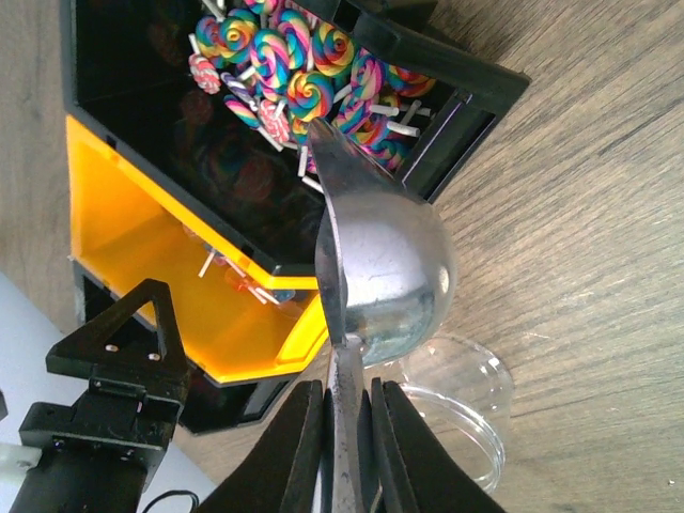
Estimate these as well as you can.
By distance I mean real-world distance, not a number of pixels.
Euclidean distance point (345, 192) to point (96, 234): 24.4 cm.
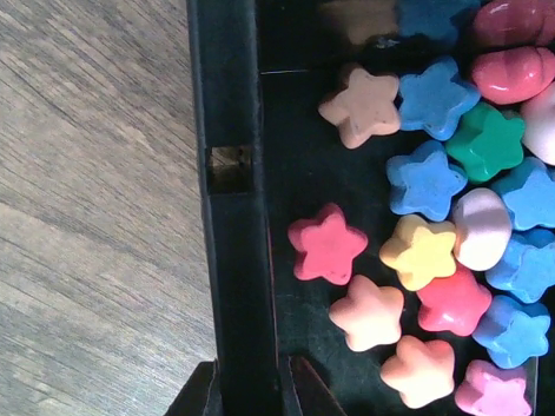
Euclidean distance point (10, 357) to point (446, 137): 15.4 cm.
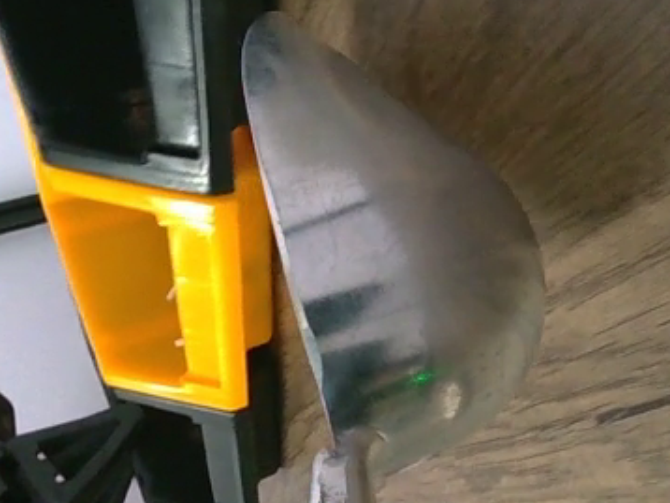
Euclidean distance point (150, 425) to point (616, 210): 36.1 cm.
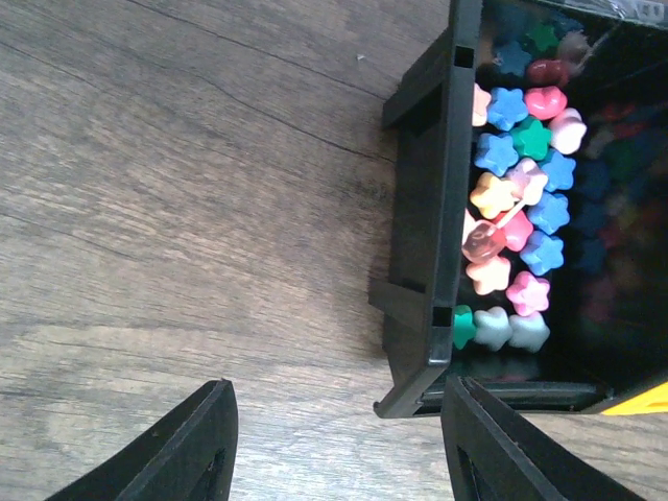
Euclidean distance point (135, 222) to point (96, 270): 2.8 cm.
